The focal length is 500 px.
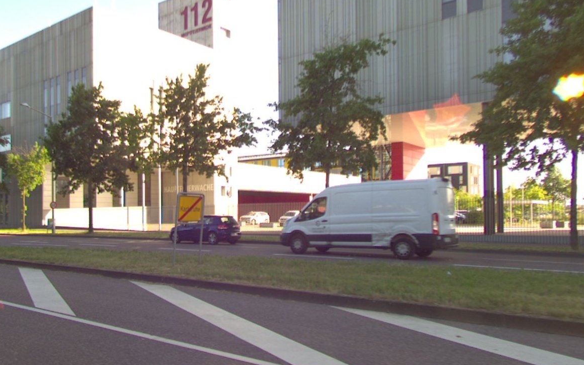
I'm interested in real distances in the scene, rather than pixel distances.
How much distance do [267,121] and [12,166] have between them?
27746 mm

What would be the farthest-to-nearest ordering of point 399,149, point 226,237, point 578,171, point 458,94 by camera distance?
point 399,149 > point 458,94 > point 226,237 > point 578,171

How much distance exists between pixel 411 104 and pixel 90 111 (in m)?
21.4

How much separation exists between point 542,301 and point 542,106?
13278 mm

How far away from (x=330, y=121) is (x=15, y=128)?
4625cm

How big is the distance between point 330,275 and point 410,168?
35912 mm

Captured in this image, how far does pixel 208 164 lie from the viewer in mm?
32567

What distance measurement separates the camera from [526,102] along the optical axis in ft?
62.3

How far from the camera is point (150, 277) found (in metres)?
9.71

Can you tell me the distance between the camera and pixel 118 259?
1279cm

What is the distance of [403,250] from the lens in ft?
52.5

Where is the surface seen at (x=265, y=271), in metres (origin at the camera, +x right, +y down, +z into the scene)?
(-0.52, 1.68, 9.70)

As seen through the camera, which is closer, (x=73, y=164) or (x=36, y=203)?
(x=73, y=164)

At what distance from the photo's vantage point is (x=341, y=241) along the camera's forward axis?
672 inches

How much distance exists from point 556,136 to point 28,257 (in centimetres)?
1984

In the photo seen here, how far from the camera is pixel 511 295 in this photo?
7050 millimetres

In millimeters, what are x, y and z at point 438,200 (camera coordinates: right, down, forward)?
(4197, 533, 15500)

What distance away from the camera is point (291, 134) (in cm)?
2575

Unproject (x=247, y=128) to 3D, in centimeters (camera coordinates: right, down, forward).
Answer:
(-278, -319, 3045)

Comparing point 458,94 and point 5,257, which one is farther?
point 458,94

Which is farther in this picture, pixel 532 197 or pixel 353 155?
pixel 532 197

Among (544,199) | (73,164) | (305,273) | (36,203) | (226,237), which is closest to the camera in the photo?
(305,273)

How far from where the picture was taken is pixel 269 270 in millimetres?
9846
